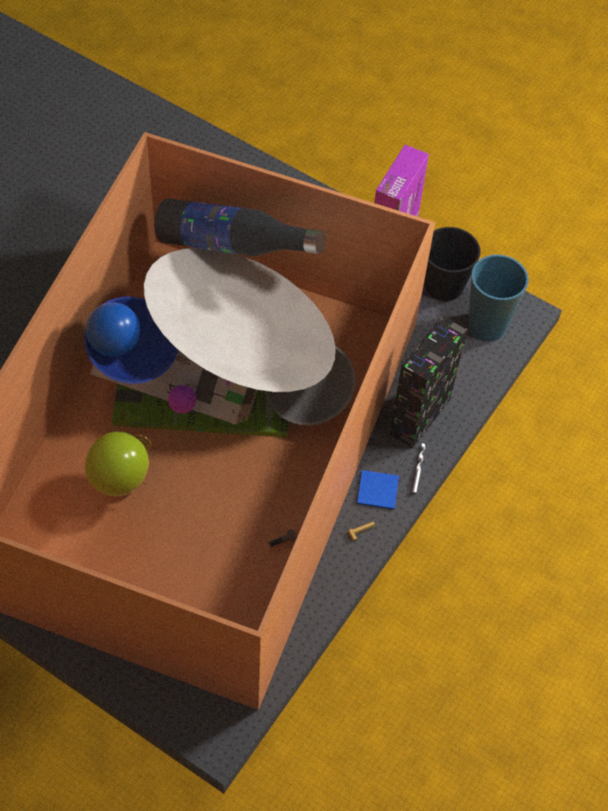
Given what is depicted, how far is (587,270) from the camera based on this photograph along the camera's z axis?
2.86m

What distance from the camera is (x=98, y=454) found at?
1598mm

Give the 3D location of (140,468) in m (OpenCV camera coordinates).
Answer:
(-0.197, 0.076, 1.607)

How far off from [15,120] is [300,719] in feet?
3.62

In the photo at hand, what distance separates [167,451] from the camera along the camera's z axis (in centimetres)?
174.3

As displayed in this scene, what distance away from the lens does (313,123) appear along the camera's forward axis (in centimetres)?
306.2

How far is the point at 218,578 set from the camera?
165.0 centimetres

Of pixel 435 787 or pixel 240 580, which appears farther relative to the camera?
pixel 435 787

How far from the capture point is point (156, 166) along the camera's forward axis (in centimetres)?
179.0

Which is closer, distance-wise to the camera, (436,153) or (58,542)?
(58,542)

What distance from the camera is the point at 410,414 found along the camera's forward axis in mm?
1705

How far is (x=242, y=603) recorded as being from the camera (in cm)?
163.3

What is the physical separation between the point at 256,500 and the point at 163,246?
17.12 inches

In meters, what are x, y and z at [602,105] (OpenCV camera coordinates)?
(0.698, -0.701, 3.128)

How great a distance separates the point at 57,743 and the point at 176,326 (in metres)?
0.94

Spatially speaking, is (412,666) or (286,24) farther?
(286,24)

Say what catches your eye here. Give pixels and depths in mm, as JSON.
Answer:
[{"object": "bottle", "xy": [230, 230], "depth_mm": 1712}, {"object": "bolt", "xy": [284, 538], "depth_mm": 1670}]

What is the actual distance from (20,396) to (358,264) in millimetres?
491
